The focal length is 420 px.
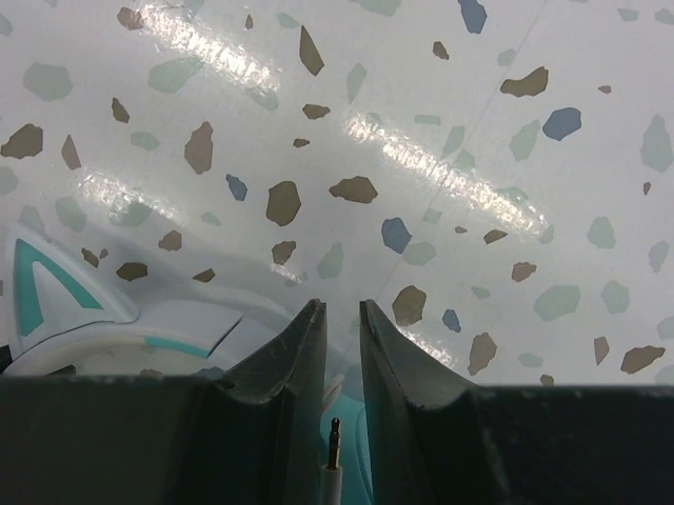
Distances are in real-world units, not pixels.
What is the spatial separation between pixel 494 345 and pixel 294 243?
10.2 centimetres

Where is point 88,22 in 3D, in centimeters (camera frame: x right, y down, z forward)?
(-10.1, -9.3, 16.1)

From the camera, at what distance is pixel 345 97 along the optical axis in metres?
0.17

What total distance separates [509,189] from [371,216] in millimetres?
59

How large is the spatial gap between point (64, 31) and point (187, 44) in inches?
1.92

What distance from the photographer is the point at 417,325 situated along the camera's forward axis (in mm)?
187

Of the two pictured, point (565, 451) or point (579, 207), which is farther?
point (579, 207)

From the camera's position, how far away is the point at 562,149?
0.17 m

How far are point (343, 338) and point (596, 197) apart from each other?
12.5 centimetres

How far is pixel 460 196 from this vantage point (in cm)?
17.5

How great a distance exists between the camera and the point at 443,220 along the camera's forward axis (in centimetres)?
17.7

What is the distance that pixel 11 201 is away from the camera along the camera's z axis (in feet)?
0.58

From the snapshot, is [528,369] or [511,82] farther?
[528,369]

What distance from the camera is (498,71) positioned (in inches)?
6.46

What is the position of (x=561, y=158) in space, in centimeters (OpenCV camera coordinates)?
(9.0, -4.2, 17.1)

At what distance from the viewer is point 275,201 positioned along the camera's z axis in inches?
6.92

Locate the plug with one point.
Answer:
(335, 433)

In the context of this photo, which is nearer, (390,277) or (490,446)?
(490,446)
